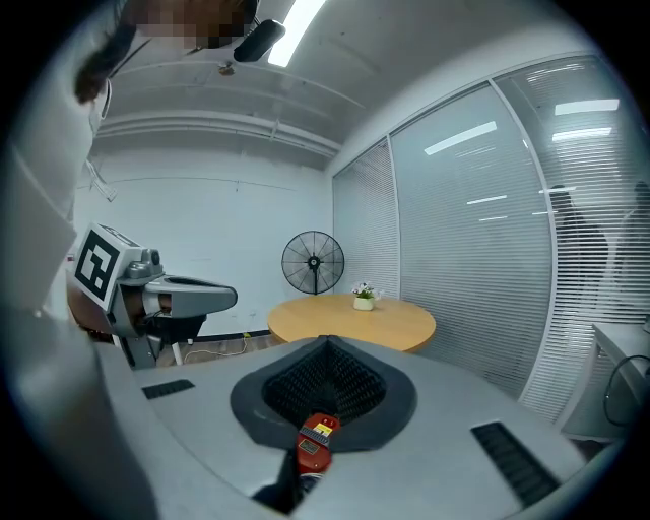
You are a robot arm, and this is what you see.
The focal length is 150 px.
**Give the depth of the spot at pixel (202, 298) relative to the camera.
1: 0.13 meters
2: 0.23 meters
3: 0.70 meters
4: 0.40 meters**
1

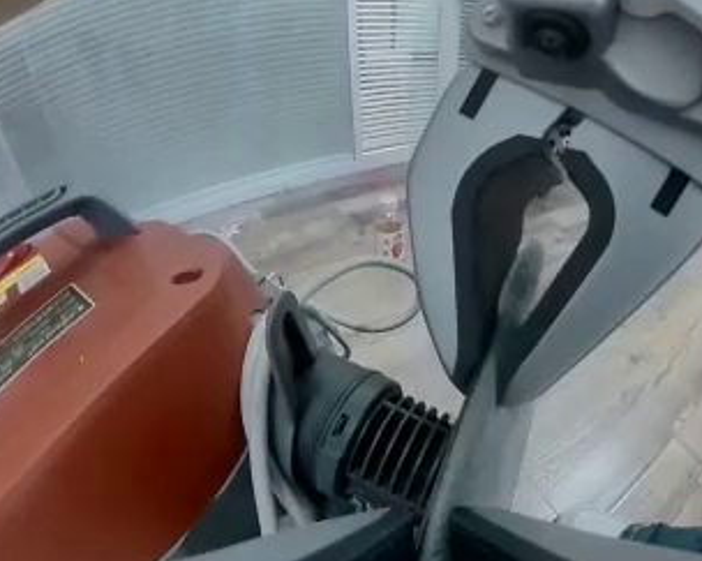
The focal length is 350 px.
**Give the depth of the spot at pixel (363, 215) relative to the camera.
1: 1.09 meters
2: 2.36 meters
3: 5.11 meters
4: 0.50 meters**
1

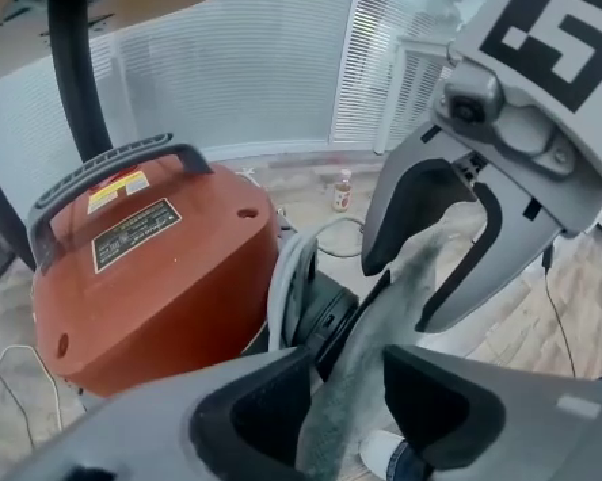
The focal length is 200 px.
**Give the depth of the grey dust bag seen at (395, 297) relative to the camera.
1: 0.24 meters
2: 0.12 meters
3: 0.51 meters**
2

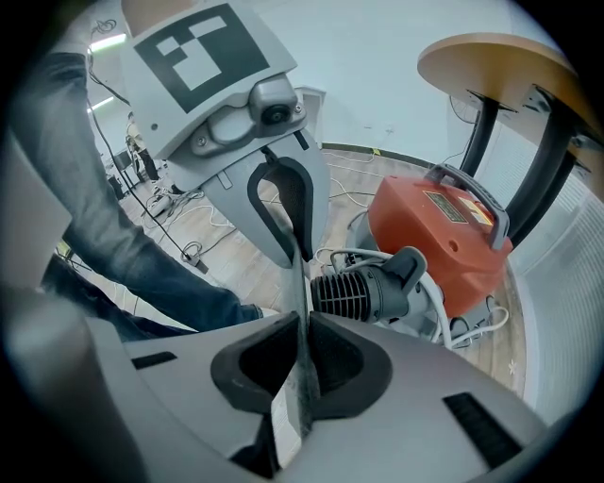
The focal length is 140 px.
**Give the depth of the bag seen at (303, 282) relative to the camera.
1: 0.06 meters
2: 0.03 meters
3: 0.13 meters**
3

